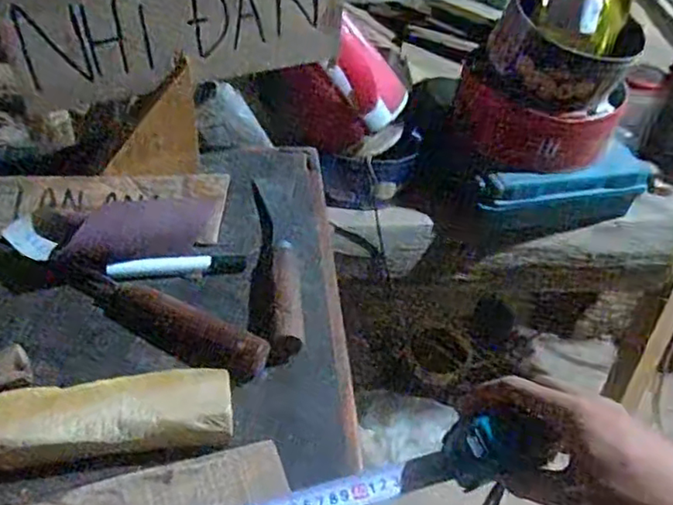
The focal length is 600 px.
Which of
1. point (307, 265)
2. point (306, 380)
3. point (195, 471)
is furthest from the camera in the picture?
point (307, 265)

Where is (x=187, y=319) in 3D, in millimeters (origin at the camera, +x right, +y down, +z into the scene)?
(-140, 63, 557)

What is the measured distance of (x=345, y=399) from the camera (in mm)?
516

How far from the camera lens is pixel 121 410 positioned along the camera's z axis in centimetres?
43.9

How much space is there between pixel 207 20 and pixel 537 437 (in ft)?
1.585

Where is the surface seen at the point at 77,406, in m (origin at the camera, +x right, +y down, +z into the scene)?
(-0.194, 0.115, 0.437)

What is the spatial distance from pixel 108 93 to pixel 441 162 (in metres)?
0.507

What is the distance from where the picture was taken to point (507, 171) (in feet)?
2.984

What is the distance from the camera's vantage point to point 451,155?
3.033 ft

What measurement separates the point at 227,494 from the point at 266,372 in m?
0.112

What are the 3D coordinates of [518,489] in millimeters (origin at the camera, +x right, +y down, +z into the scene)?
(118, 155, 408)

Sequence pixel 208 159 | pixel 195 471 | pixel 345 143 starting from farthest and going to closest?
pixel 345 143
pixel 208 159
pixel 195 471

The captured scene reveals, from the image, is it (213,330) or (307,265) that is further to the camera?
(307,265)

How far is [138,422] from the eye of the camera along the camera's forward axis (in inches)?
17.25

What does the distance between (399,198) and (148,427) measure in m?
0.595

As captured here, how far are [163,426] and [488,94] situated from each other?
26.55 inches

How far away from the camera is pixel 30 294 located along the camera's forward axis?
0.537 m

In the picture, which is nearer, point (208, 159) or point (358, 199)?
point (208, 159)

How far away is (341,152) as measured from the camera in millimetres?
888

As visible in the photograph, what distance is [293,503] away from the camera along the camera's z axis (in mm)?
433

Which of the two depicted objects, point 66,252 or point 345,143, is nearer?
point 66,252

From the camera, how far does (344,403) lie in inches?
20.21

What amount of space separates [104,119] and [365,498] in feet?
1.524
